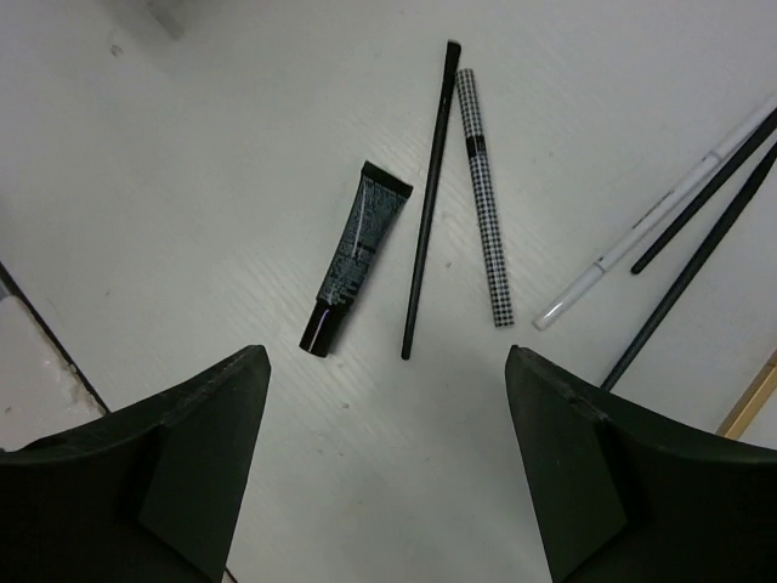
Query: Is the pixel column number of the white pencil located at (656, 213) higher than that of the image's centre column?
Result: Yes
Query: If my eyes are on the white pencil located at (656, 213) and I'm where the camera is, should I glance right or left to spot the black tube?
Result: Left
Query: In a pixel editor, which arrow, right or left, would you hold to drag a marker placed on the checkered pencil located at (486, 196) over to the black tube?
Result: Left
